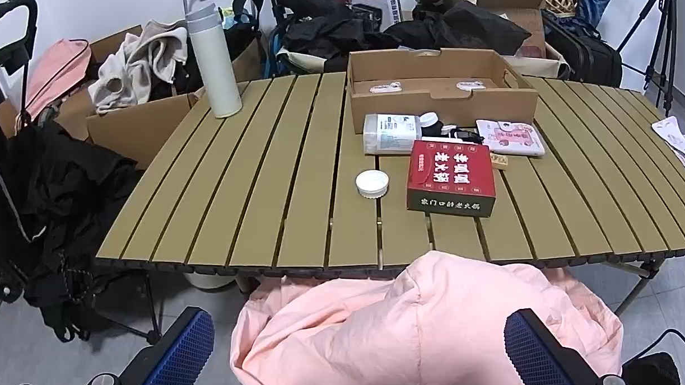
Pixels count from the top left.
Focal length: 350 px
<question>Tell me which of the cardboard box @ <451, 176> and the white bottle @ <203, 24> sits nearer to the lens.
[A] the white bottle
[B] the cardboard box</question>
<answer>B</answer>
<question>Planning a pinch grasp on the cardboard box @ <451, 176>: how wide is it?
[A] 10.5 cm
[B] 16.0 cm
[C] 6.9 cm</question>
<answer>A</answer>
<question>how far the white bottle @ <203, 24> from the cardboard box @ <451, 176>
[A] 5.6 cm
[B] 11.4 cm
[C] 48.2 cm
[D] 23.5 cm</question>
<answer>C</answer>
